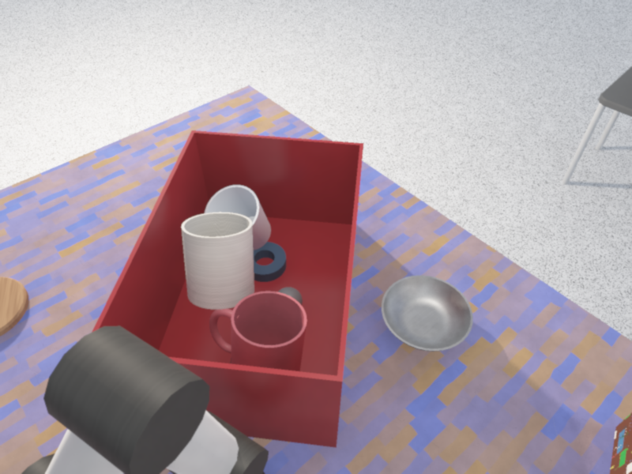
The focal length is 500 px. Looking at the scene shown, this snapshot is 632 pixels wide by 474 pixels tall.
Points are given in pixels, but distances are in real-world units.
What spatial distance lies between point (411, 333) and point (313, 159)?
295 mm

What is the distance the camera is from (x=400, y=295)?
0.735 meters

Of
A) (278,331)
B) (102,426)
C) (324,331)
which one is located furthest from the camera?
(324,331)

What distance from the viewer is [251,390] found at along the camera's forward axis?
1.677 ft

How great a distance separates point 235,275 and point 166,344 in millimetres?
185

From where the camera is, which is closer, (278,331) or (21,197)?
(278,331)

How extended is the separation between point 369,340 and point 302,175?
27.3 centimetres

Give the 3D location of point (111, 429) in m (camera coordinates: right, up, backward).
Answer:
(-0.104, -0.098, -0.252)

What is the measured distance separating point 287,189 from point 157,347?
31.3cm

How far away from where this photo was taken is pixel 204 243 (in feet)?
1.844

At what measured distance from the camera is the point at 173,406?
26.4 centimetres

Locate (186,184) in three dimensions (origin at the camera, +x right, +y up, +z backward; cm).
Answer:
(-19.1, 7.7, -73.2)

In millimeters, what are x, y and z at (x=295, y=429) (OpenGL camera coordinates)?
(-23, -221, -572)

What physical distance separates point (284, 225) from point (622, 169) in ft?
7.399

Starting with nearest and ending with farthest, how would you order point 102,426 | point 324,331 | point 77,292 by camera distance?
point 102,426 → point 324,331 → point 77,292

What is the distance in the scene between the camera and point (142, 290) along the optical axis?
0.612 m

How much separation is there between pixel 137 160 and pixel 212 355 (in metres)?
0.474

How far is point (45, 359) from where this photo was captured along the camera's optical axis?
676 millimetres

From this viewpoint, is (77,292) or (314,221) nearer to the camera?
(77,292)

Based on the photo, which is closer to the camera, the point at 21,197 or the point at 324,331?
the point at 324,331

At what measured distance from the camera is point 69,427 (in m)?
0.272

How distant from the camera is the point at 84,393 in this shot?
261mm

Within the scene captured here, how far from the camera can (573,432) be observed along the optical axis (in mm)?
612
